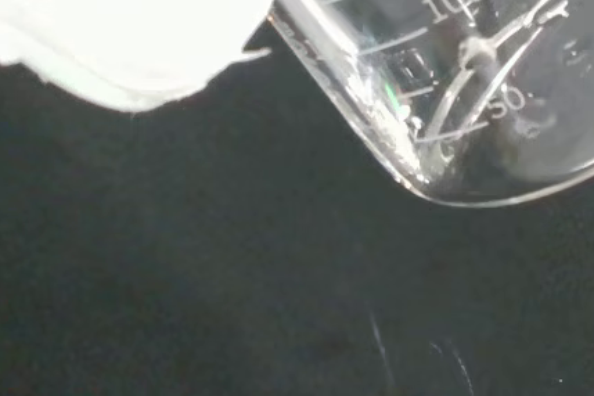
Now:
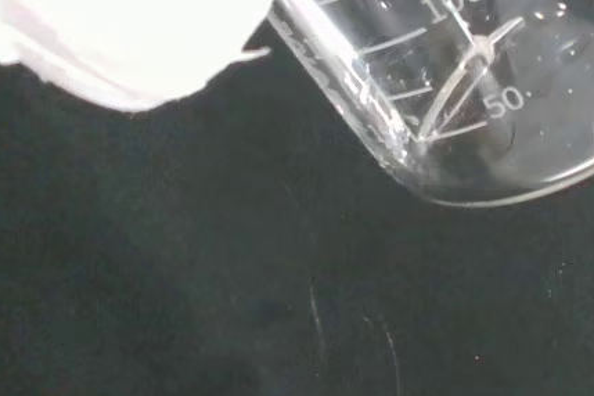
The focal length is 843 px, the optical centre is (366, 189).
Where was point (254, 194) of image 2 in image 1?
[303, 225]
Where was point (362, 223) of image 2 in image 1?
[420, 246]
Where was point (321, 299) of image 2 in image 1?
[384, 328]
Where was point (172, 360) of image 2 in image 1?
out of view
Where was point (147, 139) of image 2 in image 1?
[189, 177]
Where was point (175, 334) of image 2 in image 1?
[233, 373]
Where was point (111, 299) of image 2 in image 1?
[165, 341]
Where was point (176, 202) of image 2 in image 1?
[224, 239]
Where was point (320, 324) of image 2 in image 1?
[385, 354]
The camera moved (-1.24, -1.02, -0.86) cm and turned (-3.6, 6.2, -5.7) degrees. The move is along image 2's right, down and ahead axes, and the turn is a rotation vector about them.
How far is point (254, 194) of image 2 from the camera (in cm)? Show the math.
In image 1: (303, 225)
Lens distortion: small
Corrected for the turn = (303, 225) rotated by (3.6, -6.2, 5.7) degrees = (210, 161)
Parallax in x = 210 - 254 = -44 px
Pixels from centre = 210 - 366 = -156 px
Depth = (focal length × move right - pixels from centre × move ahead) / parallax = (843 × (-1.24) - (-156) × (-0.86)) / (-44) = (-1045.32 - 134.16) / (-44) = -1179.48 / (-44) = 26.8 cm
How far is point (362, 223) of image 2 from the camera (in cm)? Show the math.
In image 1: (420, 246)
Lens distortion: small
Corrected for the turn = (420, 246) rotated by (3.6, -6.2, 5.7) degrees = (326, 193)
Parallax in x = 326 - 362 = -36 px
Pixels from centre = 326 - 366 = -40 px
Depth = (focal length × move right - pixels from centre × move ahead) / parallax = (843 × (-1.24) - (-40) × (-0.86)) / (-36) = (-1045.32 - 34.4) / (-36) = -1079.72 / (-36) = 30.0 cm
